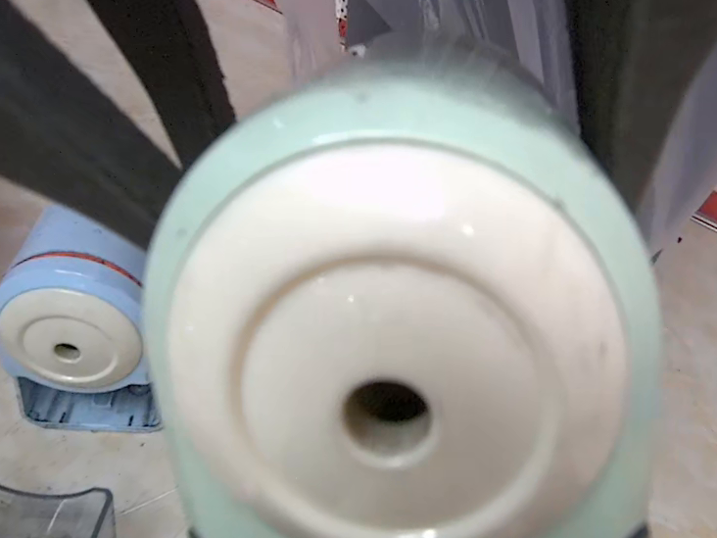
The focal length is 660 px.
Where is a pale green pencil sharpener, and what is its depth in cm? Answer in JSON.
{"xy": [403, 314], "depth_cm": 5.9}
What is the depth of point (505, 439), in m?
0.063
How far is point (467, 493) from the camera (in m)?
0.065
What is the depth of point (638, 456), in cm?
7.0
